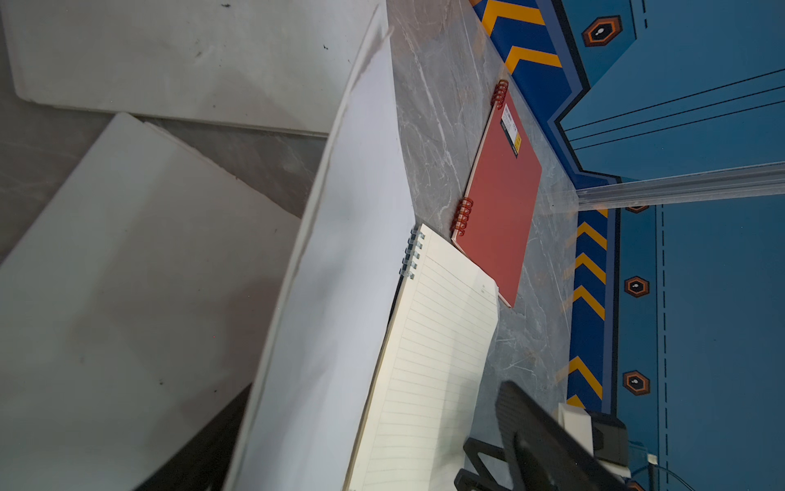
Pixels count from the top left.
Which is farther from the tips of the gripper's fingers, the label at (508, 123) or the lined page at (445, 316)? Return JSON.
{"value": "label"}
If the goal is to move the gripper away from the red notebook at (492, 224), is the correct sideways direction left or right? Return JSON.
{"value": "left"}
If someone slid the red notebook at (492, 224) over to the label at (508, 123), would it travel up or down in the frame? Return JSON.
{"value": "up"}
